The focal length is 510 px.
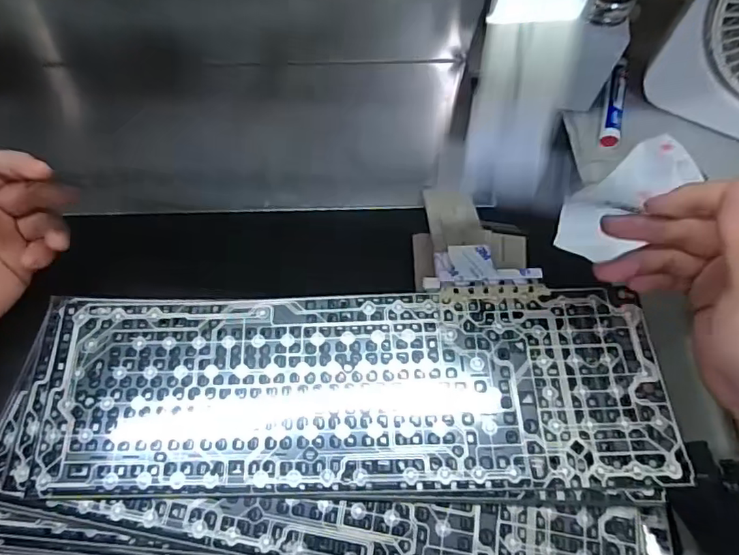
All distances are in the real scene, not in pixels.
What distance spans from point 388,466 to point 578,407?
0.117 metres

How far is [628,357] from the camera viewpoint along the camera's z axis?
32.1 cm

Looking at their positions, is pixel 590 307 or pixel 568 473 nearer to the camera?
pixel 568 473

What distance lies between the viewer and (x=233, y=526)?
0.906ft

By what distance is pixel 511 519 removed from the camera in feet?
0.941

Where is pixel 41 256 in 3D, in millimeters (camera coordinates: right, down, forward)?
(-214, -13, 317)

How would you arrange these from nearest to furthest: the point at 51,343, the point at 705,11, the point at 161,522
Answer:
the point at 161,522 → the point at 51,343 → the point at 705,11

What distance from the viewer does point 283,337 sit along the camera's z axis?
32.2 centimetres

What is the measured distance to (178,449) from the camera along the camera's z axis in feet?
0.946

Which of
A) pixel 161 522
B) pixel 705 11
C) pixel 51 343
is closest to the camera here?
pixel 161 522

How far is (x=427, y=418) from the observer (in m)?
0.302

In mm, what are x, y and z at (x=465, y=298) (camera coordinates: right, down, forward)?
(60, 14, 334)

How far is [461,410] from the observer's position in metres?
0.305

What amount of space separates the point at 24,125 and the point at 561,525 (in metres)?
0.611

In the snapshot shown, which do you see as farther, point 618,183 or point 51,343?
point 618,183

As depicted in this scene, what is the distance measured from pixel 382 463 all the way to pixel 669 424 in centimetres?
16.5

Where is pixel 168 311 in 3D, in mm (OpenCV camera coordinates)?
(-134, 24, 326)

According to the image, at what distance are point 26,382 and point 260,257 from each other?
12.90 inches

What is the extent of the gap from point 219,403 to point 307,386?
0.054m

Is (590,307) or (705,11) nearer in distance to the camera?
(590,307)

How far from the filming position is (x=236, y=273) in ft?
1.949

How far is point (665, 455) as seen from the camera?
0.295 metres

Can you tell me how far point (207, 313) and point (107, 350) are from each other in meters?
0.067
